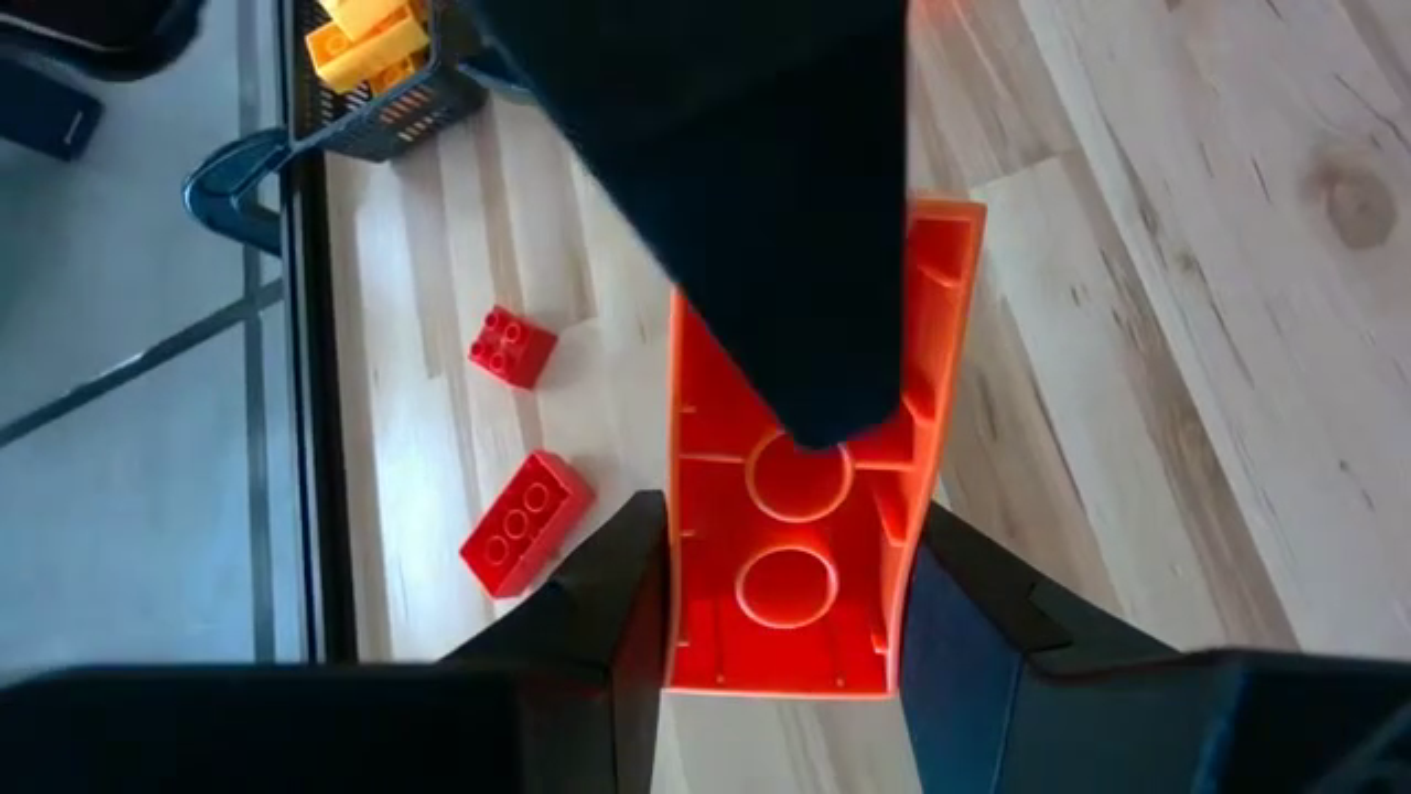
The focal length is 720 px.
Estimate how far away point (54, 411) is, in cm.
233.3
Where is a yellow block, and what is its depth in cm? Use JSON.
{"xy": [345, 58], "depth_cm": 40.5}
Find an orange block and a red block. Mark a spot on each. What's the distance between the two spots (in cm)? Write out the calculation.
Orange block: at (796, 521), depth ~ 9.1 cm
Red block: at (536, 510), depth ~ 32.5 cm
Gap in the image plane ~ 9.6 cm
Depth gap = 32.5 - 9.1 = 23.4 cm
Total distance = sqrt(gap in the image plane**2 + depth gap**2) = sqrt(9.6**2 + 23.4**2) = 25.3 cm
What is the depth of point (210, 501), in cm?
188.3
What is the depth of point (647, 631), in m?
0.079
